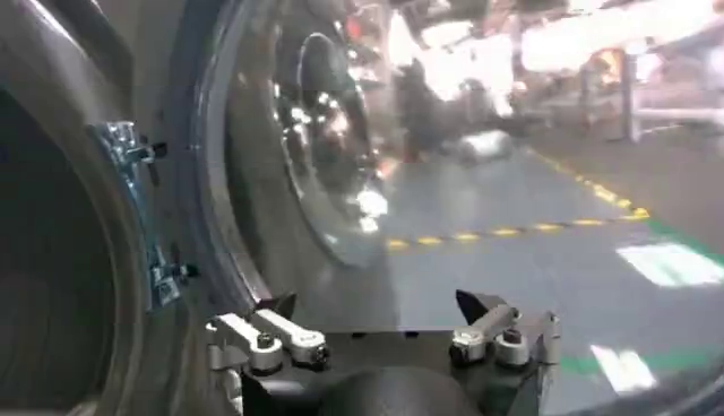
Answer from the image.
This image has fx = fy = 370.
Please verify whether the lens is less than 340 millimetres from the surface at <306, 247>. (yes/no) No
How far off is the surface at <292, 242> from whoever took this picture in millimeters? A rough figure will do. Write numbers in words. Six hundred thirty-eight millimetres
